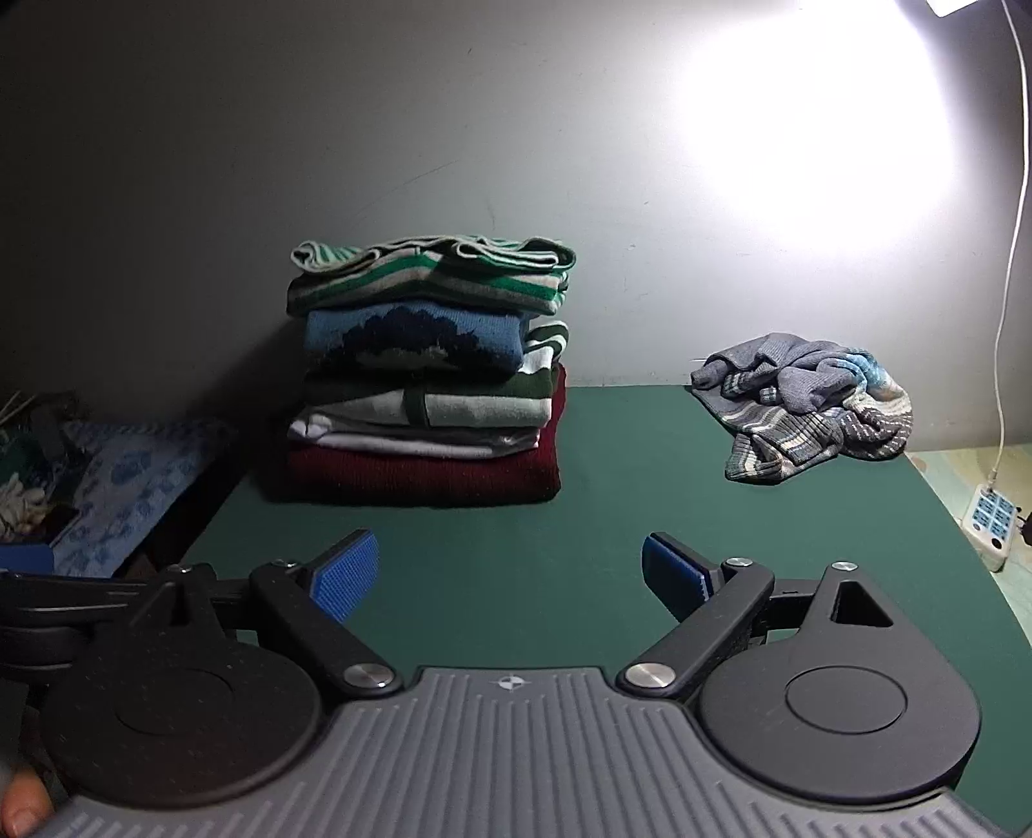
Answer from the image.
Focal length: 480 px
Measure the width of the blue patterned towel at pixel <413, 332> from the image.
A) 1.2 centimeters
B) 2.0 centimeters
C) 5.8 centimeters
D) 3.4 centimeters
C) 5.8 centimeters
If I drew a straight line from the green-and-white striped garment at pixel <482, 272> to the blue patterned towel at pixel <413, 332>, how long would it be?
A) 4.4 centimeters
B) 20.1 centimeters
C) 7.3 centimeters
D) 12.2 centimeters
C) 7.3 centimeters
